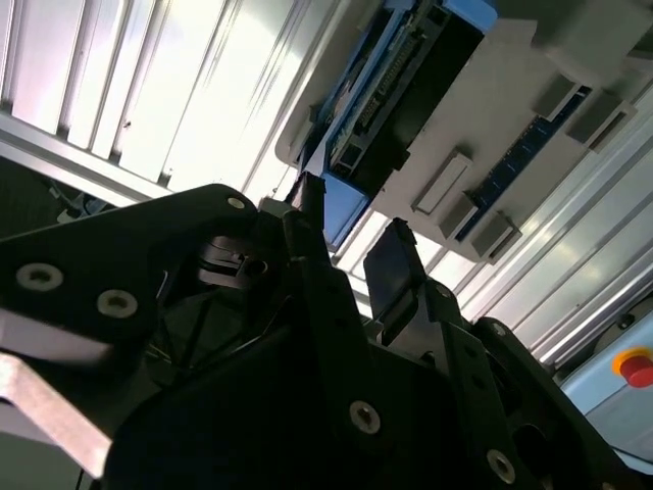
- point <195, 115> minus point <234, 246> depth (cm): 19.5
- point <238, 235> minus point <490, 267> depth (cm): -26.5
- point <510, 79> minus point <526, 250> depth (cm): -8.4
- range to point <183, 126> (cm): 30.4
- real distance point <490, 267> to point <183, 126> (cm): 29.0
